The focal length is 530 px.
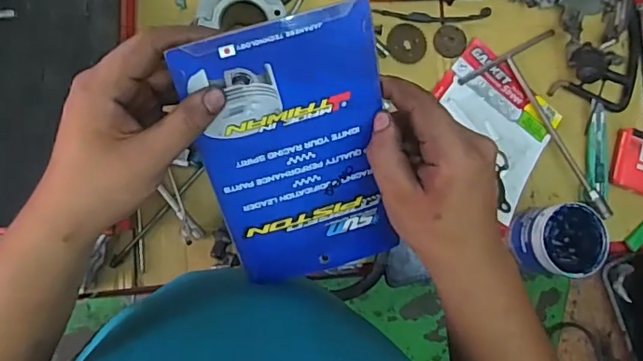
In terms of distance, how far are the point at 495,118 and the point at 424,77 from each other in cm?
12.6

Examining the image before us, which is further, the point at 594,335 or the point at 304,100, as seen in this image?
the point at 594,335

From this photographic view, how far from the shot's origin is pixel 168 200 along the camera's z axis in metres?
0.702

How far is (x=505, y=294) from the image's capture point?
1.246 ft

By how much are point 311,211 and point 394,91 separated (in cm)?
10.6

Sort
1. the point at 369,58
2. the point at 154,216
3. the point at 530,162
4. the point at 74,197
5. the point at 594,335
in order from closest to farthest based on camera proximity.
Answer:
the point at 74,197 → the point at 369,58 → the point at 154,216 → the point at 530,162 → the point at 594,335

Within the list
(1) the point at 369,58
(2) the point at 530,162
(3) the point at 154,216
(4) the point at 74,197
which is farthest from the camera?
(2) the point at 530,162

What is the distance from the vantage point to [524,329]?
380mm

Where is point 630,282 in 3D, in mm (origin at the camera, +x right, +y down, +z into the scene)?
(918, 302, 1599)

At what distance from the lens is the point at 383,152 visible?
344 millimetres

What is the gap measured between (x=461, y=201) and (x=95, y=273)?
53.3 centimetres

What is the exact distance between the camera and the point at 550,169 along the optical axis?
0.853 m

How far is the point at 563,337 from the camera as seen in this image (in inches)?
63.33

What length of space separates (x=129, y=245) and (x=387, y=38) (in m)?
0.478

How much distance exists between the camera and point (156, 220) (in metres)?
0.712

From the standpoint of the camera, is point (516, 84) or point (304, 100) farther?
point (516, 84)

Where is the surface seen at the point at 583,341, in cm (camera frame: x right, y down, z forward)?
(78.6, 48.4, 161.1)

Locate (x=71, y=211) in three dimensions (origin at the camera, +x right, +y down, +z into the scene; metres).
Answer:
(-0.145, 0.018, 0.303)

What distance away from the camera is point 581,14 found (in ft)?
2.820

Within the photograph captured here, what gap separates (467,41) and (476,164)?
556 millimetres

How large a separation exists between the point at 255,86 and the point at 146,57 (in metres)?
0.066

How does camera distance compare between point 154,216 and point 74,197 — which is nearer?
point 74,197

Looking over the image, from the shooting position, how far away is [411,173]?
0.343 meters
